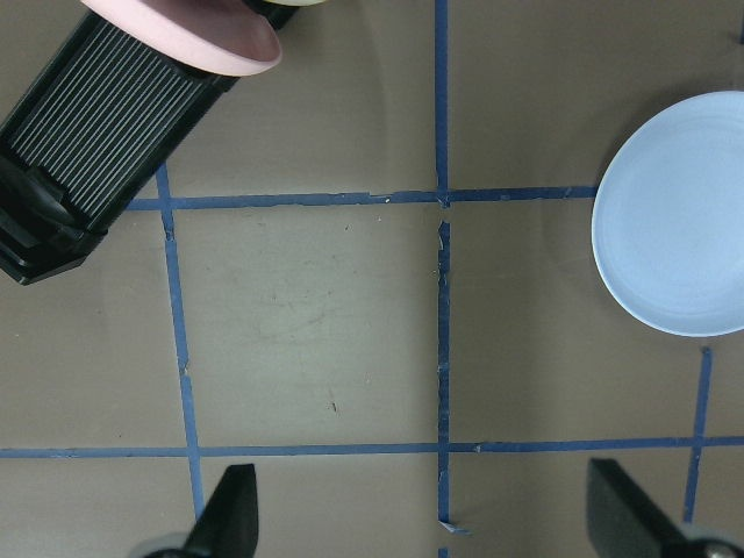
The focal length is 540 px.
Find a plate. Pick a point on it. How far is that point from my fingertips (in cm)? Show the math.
Where the fingertips would meet: at (416, 474), depth: about 16.0 cm
Plate: at (667, 220), depth: about 46.1 cm
Ahead = object depth - fingertip depth = 46.1 - 16.0 = 30.1 cm
Right of the fingertips: about 23.8 cm
Down from the fingertips: about -11.0 cm
Total distance = sqrt(ahead^2 + right^2 + down^2) = sqrt(30.1^2 + 23.8^2 + (-11.0)^2) = 39.9 cm
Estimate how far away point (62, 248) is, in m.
0.447
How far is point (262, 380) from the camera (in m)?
0.506
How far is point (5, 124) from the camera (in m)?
0.444
